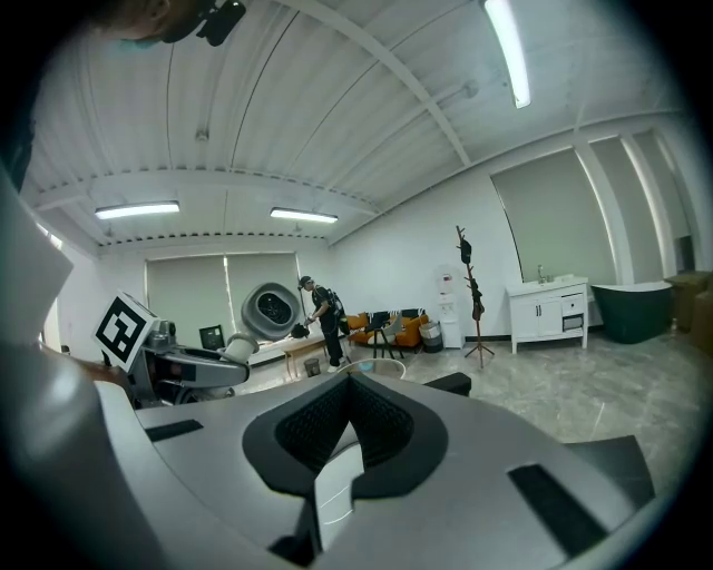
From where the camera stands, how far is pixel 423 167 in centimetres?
216.9

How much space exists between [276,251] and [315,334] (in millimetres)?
2150

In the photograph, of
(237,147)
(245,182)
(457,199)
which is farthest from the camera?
(457,199)

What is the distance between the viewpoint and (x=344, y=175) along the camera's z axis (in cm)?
206.5

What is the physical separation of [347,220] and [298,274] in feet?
5.576

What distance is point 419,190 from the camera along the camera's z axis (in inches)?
98.46

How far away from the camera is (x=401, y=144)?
5.478ft

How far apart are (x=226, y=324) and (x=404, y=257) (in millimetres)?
3776

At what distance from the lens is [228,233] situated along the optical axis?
9.357ft

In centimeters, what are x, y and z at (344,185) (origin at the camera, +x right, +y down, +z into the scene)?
(-14.9, -159.6, 238.0)

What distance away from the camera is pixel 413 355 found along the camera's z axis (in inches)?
95.86

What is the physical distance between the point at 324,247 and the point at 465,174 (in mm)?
3489

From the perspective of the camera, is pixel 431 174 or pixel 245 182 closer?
pixel 245 182

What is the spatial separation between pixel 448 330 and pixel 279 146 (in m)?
3.242

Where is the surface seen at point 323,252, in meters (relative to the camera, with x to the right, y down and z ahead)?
(-0.808, -0.930, 4.311)

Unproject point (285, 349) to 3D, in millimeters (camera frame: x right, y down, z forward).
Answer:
(-1143, 1027, 2596)

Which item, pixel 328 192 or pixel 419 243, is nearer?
pixel 328 192

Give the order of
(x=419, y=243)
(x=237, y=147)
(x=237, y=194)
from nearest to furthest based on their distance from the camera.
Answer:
(x=237, y=147) < (x=237, y=194) < (x=419, y=243)

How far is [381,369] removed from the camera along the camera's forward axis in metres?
1.530

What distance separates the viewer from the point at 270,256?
3.534m

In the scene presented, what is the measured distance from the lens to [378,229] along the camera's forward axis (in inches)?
134.09

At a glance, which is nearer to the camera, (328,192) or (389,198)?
(328,192)

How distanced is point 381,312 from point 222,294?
3.320 metres
